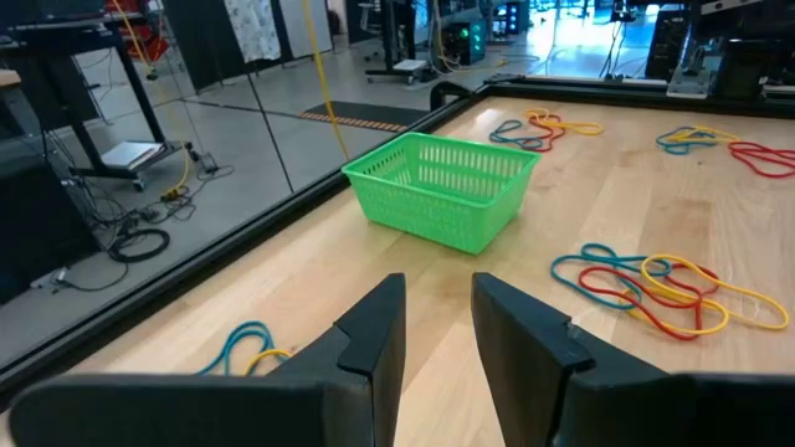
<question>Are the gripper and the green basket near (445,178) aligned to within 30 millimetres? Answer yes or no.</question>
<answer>No</answer>
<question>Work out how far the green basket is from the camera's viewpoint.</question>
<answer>433 millimetres</answer>
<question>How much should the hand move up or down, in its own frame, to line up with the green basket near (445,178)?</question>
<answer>Down by 43 millimetres</answer>
